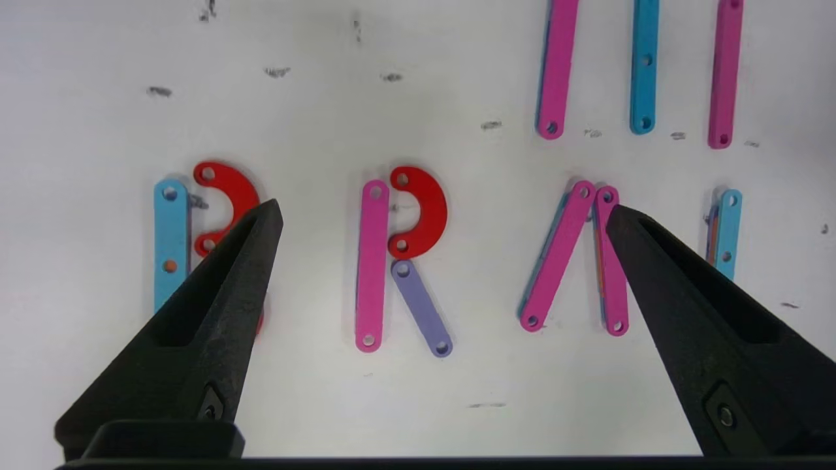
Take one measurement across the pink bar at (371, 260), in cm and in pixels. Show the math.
True span ~ 13.1 cm
Edges: (367, 352), (376, 180)
Apparent span = sqrt((376 - 367)**2 + (352 - 180)**2) = 172 px
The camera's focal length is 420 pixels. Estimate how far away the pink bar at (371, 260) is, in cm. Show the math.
Depth = focal length * true span / apparent span = 420 * 13.1 / 172 = 32.0 cm
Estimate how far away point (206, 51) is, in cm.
29.0
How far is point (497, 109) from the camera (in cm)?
33.3
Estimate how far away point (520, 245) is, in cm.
34.8
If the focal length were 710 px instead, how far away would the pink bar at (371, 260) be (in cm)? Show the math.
Depth = focal length * true span / apparent span = 710 * 13.1 / 172 = 54.1 cm
